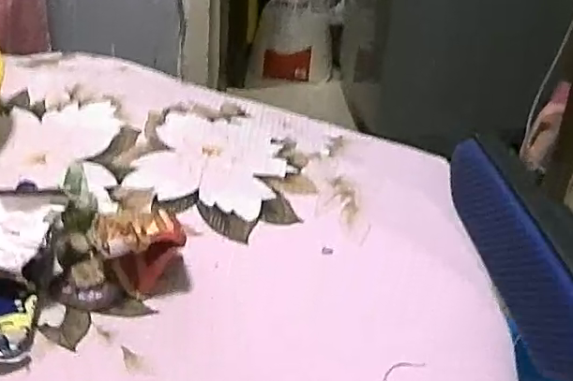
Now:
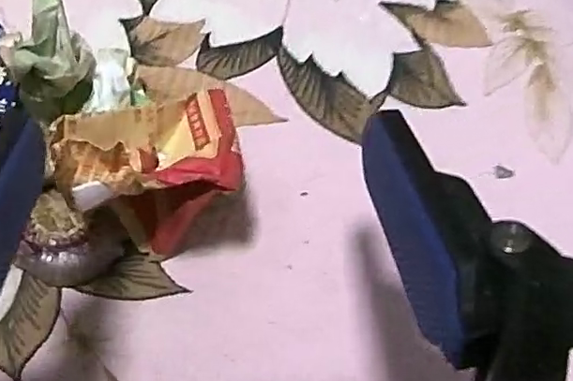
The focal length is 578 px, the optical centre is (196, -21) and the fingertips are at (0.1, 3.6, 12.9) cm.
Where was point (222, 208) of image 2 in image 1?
[173, 275]
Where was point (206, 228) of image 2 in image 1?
[164, 286]
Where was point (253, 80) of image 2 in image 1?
[183, 216]
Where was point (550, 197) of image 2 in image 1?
[356, 261]
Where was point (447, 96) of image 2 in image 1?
[293, 219]
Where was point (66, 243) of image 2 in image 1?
[93, 286]
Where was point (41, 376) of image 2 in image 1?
[86, 349]
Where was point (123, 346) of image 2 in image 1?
[128, 336]
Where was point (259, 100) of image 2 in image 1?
[188, 225]
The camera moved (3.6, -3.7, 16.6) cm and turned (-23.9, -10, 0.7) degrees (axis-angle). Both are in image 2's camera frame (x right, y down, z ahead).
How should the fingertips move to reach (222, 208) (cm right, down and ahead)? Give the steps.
Match in image 1: (173, 275)
Lens distortion: too large to triangulate
Estimated depth ≈ 16.5 cm
Right of the camera ≈ 0.8 cm
Down from the camera ≈ 6.9 cm
From the fingertips = (right, down, depth) - fingertips = (0.8, 6.9, 16.5) - (0.1, 3.6, 12.9) = (0.7, 3.3, 3.6) cm
If I closed now, would that point be between the fingertips? no
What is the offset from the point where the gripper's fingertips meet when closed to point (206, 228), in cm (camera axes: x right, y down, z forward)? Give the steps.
Match in image 1: (164, 286)
Lens distortion: too large to triangulate
Estimated depth ≈ 16.1 cm
Right of the camera ≈ 0.3 cm
Down from the camera ≈ 7.5 cm
From the fingertips = (right, down, depth) - fingertips = (0.3, 7.5, 16.1) - (0.1, 3.6, 12.9) = (0.2, 3.9, 3.2) cm
If I closed now, would that point be between the fingertips? no
